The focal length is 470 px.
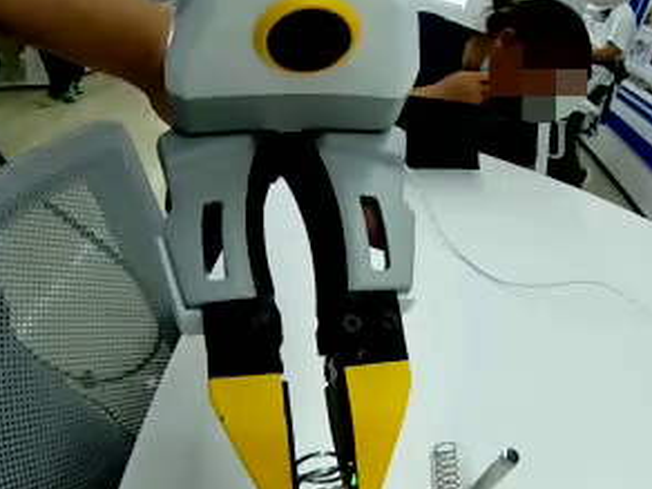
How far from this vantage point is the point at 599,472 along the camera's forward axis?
29.7cm

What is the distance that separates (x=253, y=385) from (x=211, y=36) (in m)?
0.095

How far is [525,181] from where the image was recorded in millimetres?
755

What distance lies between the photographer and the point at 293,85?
134mm

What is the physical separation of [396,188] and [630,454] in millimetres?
348

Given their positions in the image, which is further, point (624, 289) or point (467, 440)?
point (624, 289)

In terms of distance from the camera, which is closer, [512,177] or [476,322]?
[476,322]

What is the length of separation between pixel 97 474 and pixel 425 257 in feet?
1.228

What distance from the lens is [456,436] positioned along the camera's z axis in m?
0.307

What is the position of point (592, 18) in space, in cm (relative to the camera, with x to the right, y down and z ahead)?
(147.2, -140.6, 219.7)

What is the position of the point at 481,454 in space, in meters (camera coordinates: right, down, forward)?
(0.111, 0.146, 0.297)

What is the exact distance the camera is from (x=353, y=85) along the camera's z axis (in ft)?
0.449

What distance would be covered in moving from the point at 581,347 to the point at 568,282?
0.117 meters

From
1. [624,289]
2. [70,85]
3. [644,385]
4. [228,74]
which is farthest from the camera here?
[70,85]

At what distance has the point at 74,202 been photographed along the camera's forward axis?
284mm

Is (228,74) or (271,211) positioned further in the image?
(271,211)

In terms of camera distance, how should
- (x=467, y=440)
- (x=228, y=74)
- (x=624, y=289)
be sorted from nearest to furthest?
(x=228, y=74)
(x=467, y=440)
(x=624, y=289)

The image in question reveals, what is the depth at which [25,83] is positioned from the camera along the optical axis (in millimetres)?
2957

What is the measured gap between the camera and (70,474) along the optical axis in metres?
0.278

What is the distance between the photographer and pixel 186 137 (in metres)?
0.148

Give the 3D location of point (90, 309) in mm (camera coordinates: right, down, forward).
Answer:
(-167, 38, 304)

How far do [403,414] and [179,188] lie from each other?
9.7 centimetres

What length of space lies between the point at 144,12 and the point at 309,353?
0.262 meters
